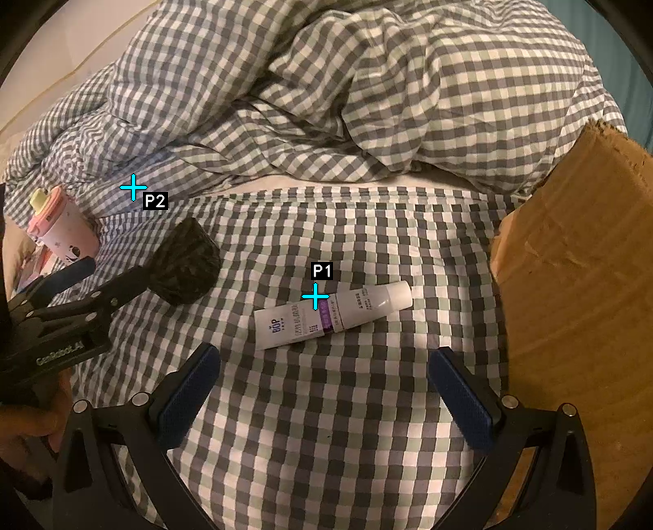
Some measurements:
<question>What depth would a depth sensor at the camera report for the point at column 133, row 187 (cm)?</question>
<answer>27.0 centimetres</answer>
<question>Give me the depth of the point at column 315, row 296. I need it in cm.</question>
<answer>19.0 centimetres</answer>
